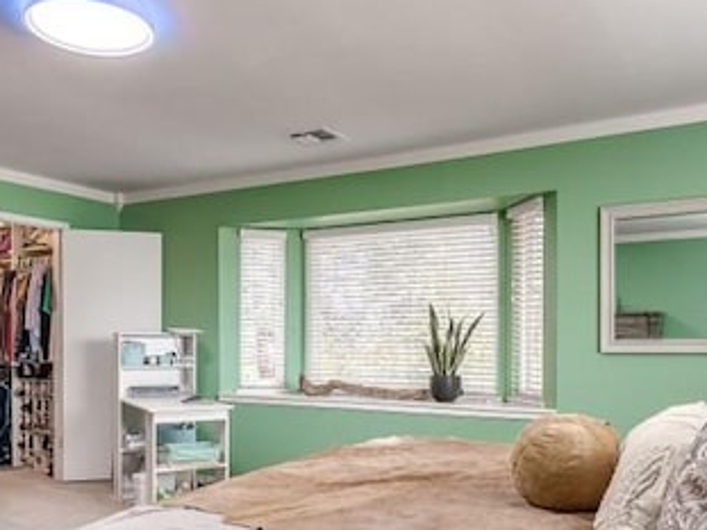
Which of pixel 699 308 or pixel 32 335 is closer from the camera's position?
pixel 699 308

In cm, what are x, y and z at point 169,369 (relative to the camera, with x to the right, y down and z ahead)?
(-142, 83, 533)

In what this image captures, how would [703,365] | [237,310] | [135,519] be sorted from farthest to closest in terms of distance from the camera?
[237,310]
[703,365]
[135,519]

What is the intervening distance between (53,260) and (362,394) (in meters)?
2.87

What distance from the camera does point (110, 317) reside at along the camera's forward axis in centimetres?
548

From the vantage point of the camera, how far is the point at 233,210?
5.40 m

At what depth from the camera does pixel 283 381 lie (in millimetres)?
5432

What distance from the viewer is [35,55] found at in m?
3.14

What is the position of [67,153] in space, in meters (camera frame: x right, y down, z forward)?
(-1.89, -0.71, 4.73)

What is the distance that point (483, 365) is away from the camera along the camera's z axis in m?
4.71

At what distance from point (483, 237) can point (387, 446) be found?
2.42 m

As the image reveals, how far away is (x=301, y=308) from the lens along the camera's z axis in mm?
5481

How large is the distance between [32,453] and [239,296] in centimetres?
260

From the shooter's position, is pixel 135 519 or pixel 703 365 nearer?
pixel 135 519

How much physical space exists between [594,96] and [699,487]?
9.29ft

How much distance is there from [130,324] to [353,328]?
1.81 m

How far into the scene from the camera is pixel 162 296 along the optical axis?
5.70 meters

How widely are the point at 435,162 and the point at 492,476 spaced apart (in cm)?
279

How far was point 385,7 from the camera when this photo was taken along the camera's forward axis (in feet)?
9.02

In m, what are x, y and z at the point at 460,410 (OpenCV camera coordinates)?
(0.67, 0.92, 4.31)

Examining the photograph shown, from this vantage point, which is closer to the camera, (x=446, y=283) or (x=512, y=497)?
(x=512, y=497)

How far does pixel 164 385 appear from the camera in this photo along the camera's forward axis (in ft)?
17.4

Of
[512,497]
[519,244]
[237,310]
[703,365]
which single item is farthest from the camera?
[237,310]
